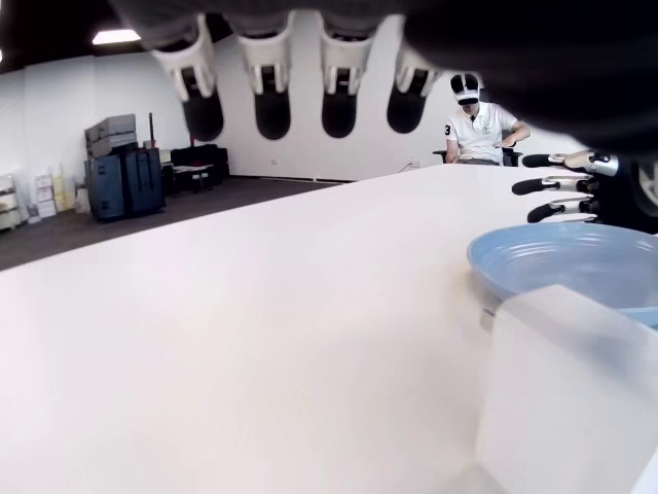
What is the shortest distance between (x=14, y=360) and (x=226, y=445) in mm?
164

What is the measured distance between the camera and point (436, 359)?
0.19m

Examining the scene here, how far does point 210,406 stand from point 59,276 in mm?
284

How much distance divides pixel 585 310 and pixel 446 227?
0.32 meters

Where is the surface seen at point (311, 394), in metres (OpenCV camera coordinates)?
(-0.007, 0.062, 0.171)

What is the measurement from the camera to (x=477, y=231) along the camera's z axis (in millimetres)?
389

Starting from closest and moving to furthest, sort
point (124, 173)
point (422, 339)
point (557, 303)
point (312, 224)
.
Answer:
point (557, 303)
point (422, 339)
point (312, 224)
point (124, 173)

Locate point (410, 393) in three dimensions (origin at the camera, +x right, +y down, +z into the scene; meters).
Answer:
(0.034, 0.060, 0.164)

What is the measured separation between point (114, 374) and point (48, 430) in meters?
0.06

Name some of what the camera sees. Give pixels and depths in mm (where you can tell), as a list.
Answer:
- charger (560,396): 82 mm
- seated person (481,129)
- plate (576,261): 264 mm

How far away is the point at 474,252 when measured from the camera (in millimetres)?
258

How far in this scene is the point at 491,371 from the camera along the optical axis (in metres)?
0.11

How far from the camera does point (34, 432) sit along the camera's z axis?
13.4 centimetres

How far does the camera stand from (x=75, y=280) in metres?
0.33

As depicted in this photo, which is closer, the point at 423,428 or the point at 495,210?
the point at 423,428

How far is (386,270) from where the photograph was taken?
30.8 cm

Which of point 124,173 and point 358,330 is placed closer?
point 358,330

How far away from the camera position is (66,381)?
0.584 feet
